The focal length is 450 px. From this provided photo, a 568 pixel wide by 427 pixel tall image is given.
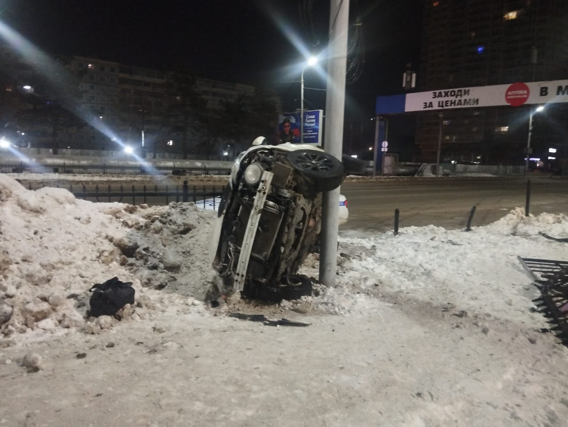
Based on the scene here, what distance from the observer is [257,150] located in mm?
5512

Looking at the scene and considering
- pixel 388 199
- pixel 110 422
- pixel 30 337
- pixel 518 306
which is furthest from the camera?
pixel 388 199

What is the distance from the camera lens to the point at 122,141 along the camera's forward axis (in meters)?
71.8

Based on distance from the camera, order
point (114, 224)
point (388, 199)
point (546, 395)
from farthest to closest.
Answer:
point (388, 199), point (114, 224), point (546, 395)

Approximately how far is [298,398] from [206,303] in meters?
2.39

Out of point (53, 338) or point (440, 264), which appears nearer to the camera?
point (53, 338)

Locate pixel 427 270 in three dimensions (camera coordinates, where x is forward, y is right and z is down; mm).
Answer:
(7234, 2326, 928)

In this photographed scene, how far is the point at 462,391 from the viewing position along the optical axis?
3.58 meters

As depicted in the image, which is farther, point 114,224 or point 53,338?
point 114,224

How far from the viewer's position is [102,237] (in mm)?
6371

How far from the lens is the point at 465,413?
3268mm

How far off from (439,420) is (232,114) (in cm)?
5449

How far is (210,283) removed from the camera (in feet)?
19.7

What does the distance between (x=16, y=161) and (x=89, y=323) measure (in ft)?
115

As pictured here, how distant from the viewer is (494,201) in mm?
22609

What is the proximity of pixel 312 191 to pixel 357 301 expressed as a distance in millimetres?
1586

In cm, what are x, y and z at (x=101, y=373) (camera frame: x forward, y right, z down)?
(367, -150, 131)

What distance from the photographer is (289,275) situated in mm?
5801

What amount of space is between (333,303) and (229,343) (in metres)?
1.73

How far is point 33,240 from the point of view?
5.62 meters

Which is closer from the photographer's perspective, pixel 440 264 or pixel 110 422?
pixel 110 422

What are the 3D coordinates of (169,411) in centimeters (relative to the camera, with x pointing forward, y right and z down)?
(313, -80, 139)

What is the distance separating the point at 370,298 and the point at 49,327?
381 cm
